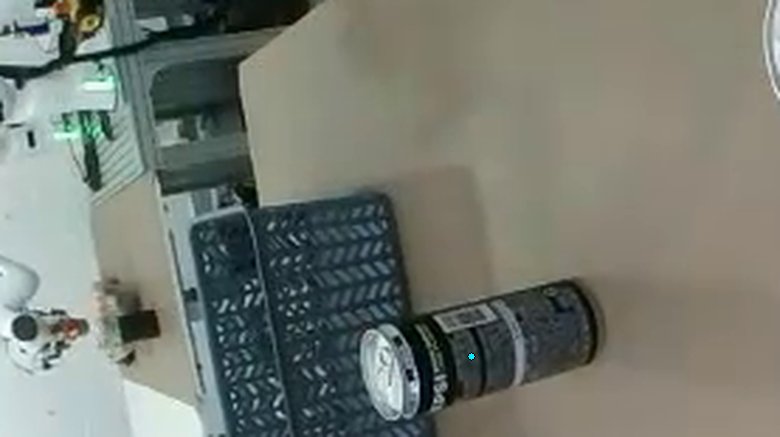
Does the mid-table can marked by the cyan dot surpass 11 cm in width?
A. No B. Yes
A. No

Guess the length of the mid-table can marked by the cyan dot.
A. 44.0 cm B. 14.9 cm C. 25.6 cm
B. 14.9 cm

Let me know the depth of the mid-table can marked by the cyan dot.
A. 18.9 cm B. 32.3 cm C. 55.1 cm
C. 55.1 cm

